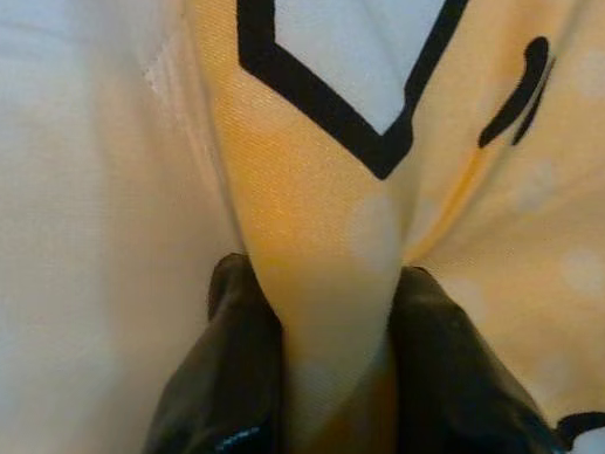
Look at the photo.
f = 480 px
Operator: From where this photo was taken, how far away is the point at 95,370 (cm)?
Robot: Depth: 8.7 cm.
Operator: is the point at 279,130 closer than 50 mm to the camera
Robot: no
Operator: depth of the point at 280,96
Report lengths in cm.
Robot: Close to 6.5 cm.
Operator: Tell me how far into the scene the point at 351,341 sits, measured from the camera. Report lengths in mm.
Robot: I'd estimate 68 mm.
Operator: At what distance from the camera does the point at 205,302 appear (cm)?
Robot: Close to 9.4 cm.
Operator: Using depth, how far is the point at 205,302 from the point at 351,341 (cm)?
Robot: Approximately 3.7 cm.
